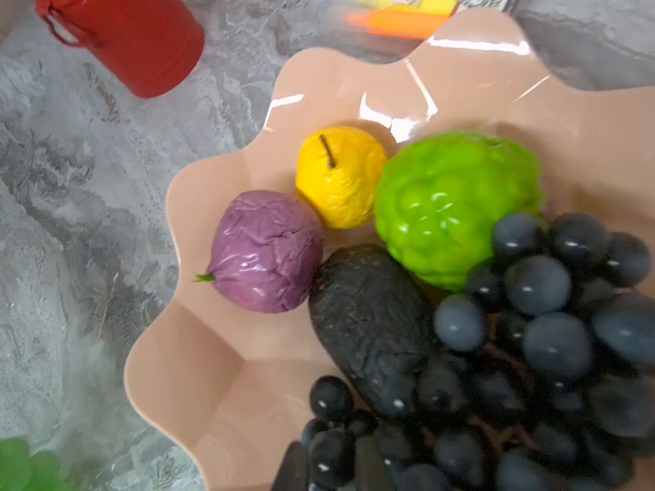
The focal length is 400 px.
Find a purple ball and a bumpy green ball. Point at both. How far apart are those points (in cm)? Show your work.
Purple ball: pixel (266, 253), depth ≈ 17.6 cm
Bumpy green ball: pixel (458, 180), depth ≈ 15.1 cm
Difference across the image ≈ 8.2 cm
Depth difference = 17.6 − 15.1 = 2.5 cm
Total distance = √(difference across the image² + depth difference²) = √(8.2² + 2.5²) = 8.6 cm
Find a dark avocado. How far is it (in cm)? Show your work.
Pixel: (368, 305)
Edge pixels: (332, 358), (420, 289)
Size in the image = √((420 − 332)² + (358 − 289)²) = 112 px
Real size ≈ 4.7 cm
Depth = focal length × real size ÷ size in the image = 400 × 4.7 ÷ 112 = 16.8 cm
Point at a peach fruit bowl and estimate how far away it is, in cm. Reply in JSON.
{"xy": [223, 366], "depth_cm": 20.7}
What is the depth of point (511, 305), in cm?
13.8
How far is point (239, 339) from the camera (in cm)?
21.6
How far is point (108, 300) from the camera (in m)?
0.299
